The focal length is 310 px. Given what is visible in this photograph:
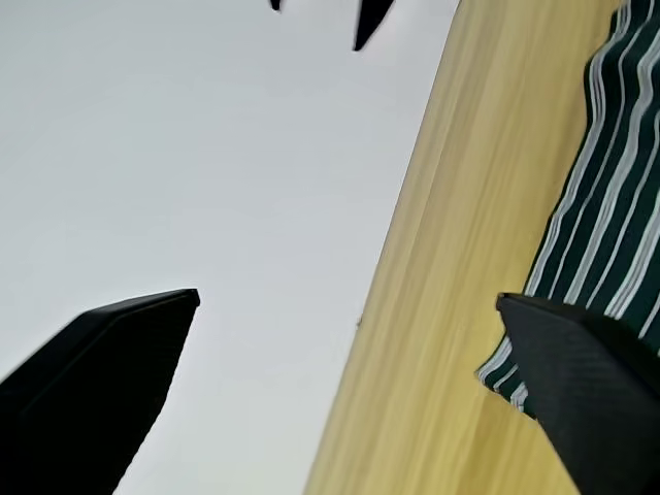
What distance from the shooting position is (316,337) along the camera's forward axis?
0.742 metres

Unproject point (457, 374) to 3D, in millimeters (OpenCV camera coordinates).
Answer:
(124, 110, 317)

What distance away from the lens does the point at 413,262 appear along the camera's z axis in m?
0.540

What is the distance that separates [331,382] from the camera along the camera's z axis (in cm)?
74.6

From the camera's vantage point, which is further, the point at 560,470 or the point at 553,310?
the point at 560,470

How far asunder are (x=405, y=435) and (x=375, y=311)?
0.295m

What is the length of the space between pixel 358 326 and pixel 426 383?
0.398 metres

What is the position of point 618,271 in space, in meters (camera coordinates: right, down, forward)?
(0.168, 0.003, 0.185)

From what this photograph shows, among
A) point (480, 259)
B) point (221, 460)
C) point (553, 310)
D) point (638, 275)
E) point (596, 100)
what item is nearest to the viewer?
point (553, 310)

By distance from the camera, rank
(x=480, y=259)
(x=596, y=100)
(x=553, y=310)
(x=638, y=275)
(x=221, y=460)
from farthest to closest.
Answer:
1. (x=221, y=460)
2. (x=480, y=259)
3. (x=596, y=100)
4. (x=638, y=275)
5. (x=553, y=310)

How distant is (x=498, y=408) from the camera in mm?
246

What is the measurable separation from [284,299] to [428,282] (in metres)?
0.378

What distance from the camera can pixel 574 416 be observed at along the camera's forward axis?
2.37 inches

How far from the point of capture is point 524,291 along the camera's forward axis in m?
0.258

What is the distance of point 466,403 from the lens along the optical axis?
287 mm

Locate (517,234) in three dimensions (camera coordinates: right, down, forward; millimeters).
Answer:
(170, -30, 292)

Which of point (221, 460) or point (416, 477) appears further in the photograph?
point (221, 460)

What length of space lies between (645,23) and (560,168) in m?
0.112

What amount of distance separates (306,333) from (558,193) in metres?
0.585

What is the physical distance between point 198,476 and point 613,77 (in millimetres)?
919

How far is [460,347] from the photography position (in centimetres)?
32.6

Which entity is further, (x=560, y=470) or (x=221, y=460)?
(x=221, y=460)

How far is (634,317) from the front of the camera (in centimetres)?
16.7
